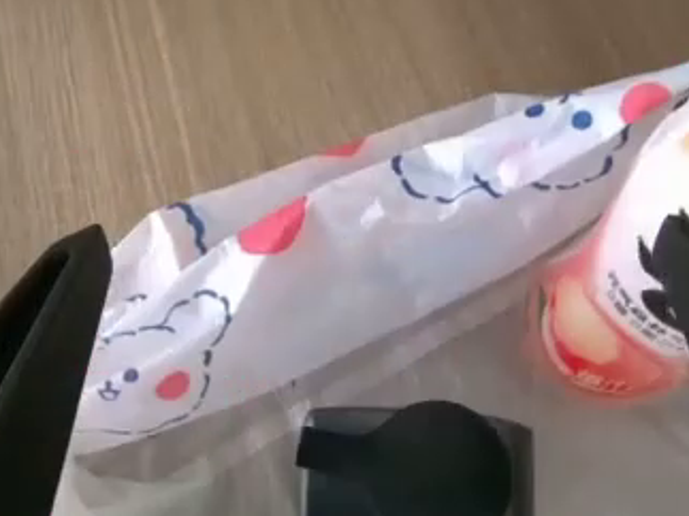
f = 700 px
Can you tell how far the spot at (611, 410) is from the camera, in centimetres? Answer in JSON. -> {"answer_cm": 28.1}
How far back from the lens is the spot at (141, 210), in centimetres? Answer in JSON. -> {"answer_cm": 31.3}
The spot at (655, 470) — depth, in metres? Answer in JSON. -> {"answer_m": 0.271}
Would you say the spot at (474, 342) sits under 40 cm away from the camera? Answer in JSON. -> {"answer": true}
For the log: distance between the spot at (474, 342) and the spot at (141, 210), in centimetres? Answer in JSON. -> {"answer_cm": 15.7}
